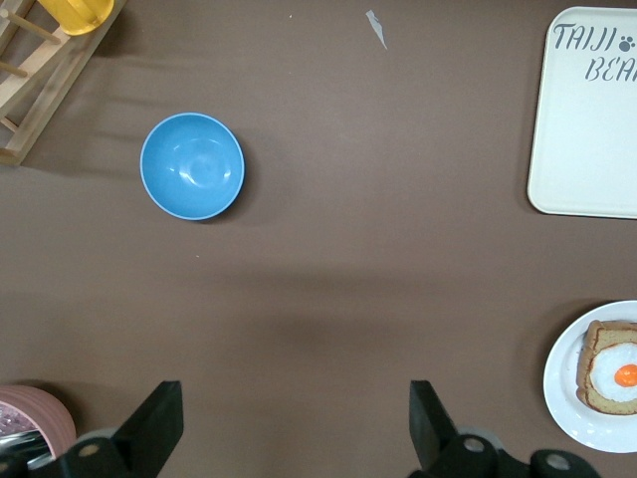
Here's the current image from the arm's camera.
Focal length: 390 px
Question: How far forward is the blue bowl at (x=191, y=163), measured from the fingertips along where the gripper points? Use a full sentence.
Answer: To be level with the blue bowl, the gripper must still advance 37.4 cm.

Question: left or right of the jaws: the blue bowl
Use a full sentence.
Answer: The lateral correction needed for the blue bowl is to the left.

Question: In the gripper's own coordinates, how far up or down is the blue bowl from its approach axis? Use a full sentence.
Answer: In the eye-in-hand camera, the up/down gap between the gripper's aim and the blue bowl is 13.9 cm up.

